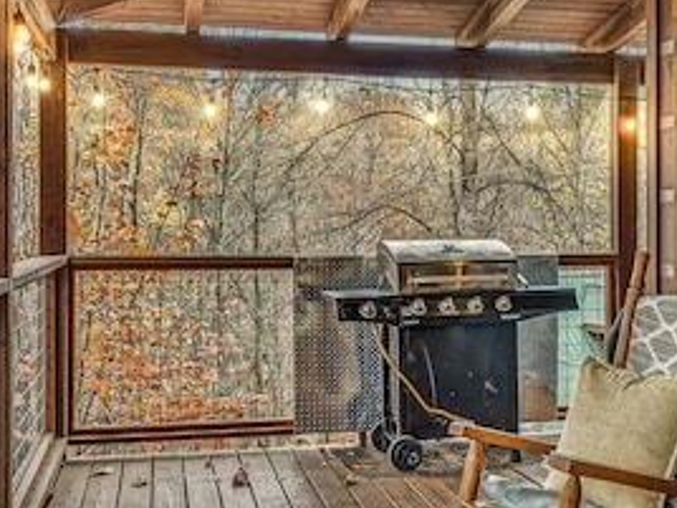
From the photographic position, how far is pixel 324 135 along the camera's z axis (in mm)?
8422

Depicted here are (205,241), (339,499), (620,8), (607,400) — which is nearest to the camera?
(607,400)

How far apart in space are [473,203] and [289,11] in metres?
3.30

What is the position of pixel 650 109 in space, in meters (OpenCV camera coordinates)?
(1.21, -0.56, 3.77)

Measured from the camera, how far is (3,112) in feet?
11.7

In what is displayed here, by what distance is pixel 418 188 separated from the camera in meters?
8.46

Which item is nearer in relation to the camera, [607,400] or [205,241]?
[607,400]

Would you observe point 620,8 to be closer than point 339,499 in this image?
No

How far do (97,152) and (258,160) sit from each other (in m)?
1.24

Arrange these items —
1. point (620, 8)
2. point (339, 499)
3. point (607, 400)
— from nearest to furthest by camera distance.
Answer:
point (607, 400)
point (339, 499)
point (620, 8)

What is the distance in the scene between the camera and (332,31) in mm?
5876

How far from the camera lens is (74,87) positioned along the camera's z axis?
8.21 meters

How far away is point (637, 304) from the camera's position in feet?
10.2

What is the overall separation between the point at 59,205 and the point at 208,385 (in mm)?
2400

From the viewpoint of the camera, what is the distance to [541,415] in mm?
5929

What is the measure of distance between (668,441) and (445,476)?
2513mm

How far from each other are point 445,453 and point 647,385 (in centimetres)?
280

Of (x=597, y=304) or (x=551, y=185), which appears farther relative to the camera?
(x=551, y=185)

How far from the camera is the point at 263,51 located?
19.3ft

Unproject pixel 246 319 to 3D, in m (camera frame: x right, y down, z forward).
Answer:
(-0.69, 0.51, 7.93)

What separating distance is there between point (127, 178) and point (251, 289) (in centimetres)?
134

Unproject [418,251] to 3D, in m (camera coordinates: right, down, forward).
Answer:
(0.41, -0.01, 5.06)

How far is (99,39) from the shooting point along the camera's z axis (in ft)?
19.0
